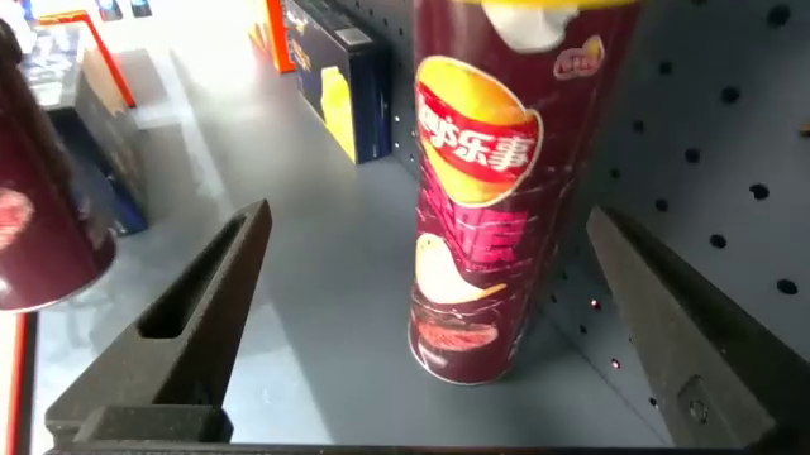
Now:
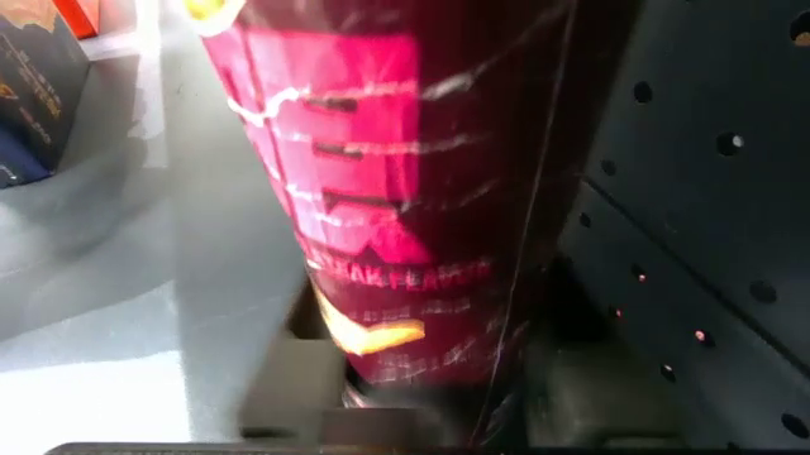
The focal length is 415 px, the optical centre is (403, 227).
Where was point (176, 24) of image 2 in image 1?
[202, 97]
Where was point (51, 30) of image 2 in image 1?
[123, 112]
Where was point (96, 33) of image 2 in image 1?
[135, 104]
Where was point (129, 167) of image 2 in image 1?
[207, 219]
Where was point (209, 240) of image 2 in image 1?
[287, 269]
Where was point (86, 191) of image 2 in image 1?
[180, 238]
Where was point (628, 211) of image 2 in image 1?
[558, 238]
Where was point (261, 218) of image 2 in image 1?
[320, 251]
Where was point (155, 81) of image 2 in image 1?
[202, 147]
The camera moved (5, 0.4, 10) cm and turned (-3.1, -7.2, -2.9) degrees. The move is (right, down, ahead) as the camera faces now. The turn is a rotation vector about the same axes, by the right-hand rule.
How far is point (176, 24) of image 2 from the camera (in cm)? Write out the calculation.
In image 1: (202, 97)
Lens distortion: small
With the camera's turn undone = (202, 97) rotated by (3.1, 7.2, 2.9) degrees = (267, 71)
Shift in x = 267 - 176 = 91 px
Pixels from centre = 267 - 403 = -136 px
Depth = (focal length * move right - pixels from centre * move ahead) / shift = (415 * 5 - (-136) * 10) / 91 = (2075 - (-1360)) / 91 = 3435 / 91 = 37.7 cm
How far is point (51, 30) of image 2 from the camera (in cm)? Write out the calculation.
In image 1: (123, 112)
Lens distortion: small
With the camera's turn undone = (123, 112) rotated by (3.1, 7.2, 2.9) degrees = (196, 85)
Shift in x = 196 - 51 = 145 px
Pixels from centre = 196 - 403 = -207 px
Depth = (focal length * move right - pixels from centre * move ahead) / shift = (415 * 5 - (-207) * 10) / 145 = (2075 - (-2070)) / 145 = 4145 / 145 = 28.6 cm
